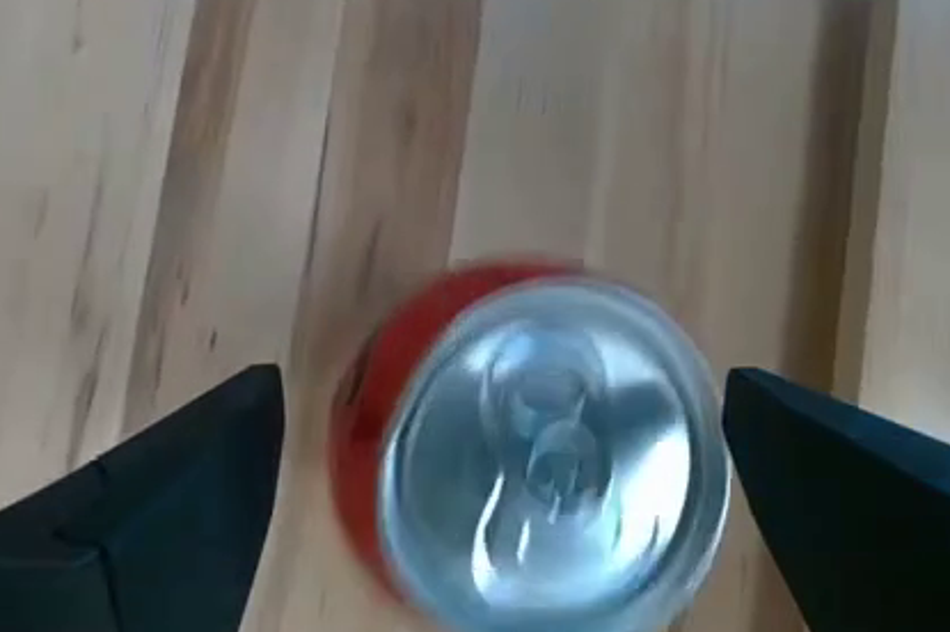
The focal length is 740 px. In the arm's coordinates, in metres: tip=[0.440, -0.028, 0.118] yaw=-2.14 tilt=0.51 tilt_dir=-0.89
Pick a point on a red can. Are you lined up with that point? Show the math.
Red can: at (541, 463)
Going straight down, the gripper lands at: (525, 394)
Gap right in the image ~ 0.003 m
Gap up in the image ~ -0.010 m
Image right, in the arm's axes = (cos(yaw), sin(yaw)) = (cos(-2.14), sin(-2.14)) = (-0.539, -0.842)
Image up, in the arm's axes = (-sin(yaw), cos(yaw)) = (0.842, -0.539)
Move = gap right * image right + gap up * image up = 0.003 * (-0.539, -0.842) + (-0.010) * (0.842, -0.539) = (-0.010, 0.003) m
Goal = tip + move = (0.440, -0.028) + (-0.010, 0.003) = (0.430, -0.025) m
Length of the move = sqrt((-0.010)**2 + 0.003**2) = 0.010 m
Lined up (within 0.02 m)? 0.010 < 0.02, so yes
